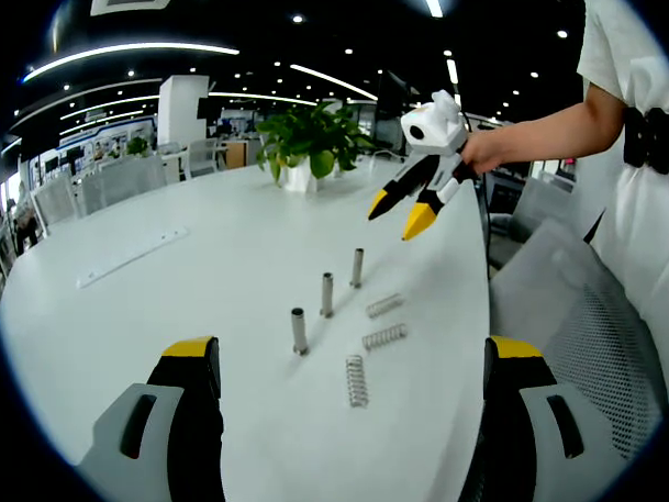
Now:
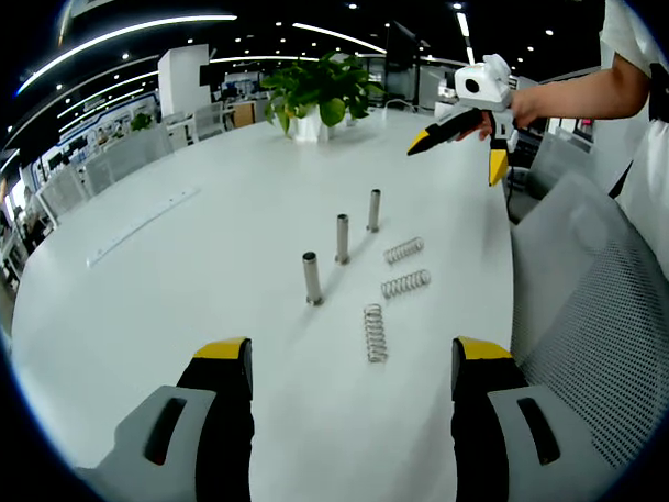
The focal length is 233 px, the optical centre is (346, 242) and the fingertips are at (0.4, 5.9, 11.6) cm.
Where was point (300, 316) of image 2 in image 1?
[286, 364]
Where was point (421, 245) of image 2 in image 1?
[400, 301]
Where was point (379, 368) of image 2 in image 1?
[360, 412]
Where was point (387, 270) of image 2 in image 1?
[368, 324]
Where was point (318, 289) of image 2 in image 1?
[304, 340]
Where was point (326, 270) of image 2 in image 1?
[311, 323]
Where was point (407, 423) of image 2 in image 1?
[385, 461]
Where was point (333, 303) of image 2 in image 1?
[317, 353]
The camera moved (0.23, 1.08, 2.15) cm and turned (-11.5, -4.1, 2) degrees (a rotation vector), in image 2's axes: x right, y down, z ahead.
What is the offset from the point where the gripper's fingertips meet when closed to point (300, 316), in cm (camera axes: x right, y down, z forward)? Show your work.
Same point in image 1: (286, 364)
Lens distortion: too large to triangulate
Depth by eye ≈ 20.3 cm
Right of the camera ≈ -4.2 cm
Down from the camera ≈ 6.8 cm
Offset = (right, down, depth) - fingertips = (-4.2, 6.8, 20.3) - (0.4, 5.9, 11.6) = (-4.6, 0.9, 8.7) cm
Would the fingertips close on that exact spot? no
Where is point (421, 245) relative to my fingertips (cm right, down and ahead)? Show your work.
Same point in image 1: (400, 301)
Lens distortion: small
With the camera's turn undone = (400, 301) rotated by (11.5, 4.1, -2) degrees = (417, 252)
Parallax in y = 252 - 245 = 7 px, too small to triangulate
Depth by eye ≈ 27.7 cm
Right of the camera ≈ 9.3 cm
Down from the camera ≈ 0.4 cm
Offset = (right, down, depth) - fingertips = (9.3, 0.4, 27.7) - (0.4, 5.9, 11.6) = (8.9, -5.5, 16.1) cm
Would the fingertips close on that exact spot? no
